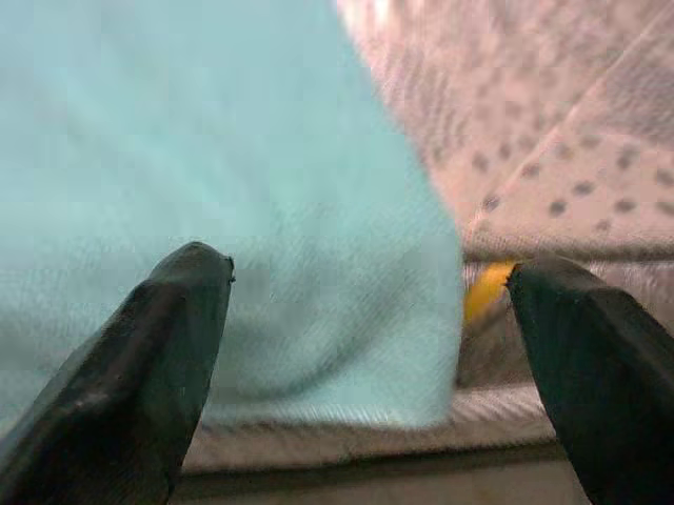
Query: Depth to pixel (72, 246), please. Tell me briefly.
Result: About 0.106 metres.
Query: Depth to pixel (422, 198), please. Tell me briefly.
Result: About 0.143 metres.
Query: Depth to pixel (185, 231), please. Tell me briefly.
Result: About 0.114 metres.
Query: Depth to pixel (360, 337), please. Tell me briefly.
Result: About 0.127 metres.
Query: Depth to pixel (338, 47), please. Tell me briefly.
Result: About 0.190 metres.
